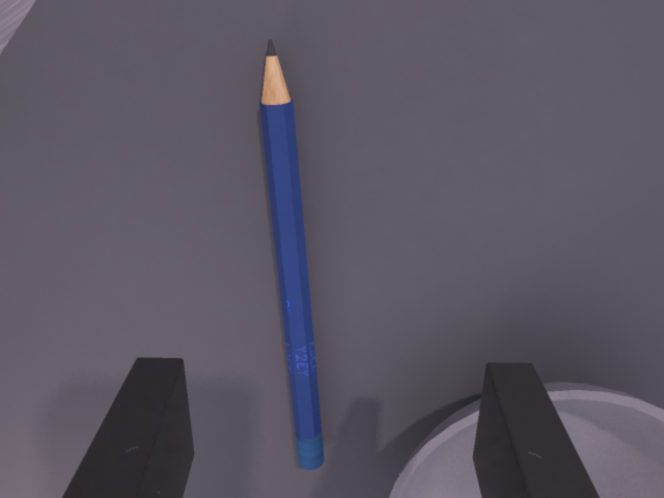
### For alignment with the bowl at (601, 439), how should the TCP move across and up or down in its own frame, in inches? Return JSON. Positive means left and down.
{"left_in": -3.4, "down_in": 2.7}

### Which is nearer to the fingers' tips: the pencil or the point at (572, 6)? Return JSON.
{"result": "pencil"}

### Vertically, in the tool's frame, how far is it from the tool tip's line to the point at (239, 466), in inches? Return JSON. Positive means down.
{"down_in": 3.3}

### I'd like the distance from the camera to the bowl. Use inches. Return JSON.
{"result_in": 8.4}

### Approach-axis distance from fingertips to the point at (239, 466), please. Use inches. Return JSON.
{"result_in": 2.7}

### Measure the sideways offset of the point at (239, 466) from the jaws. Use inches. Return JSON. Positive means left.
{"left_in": 1.3}

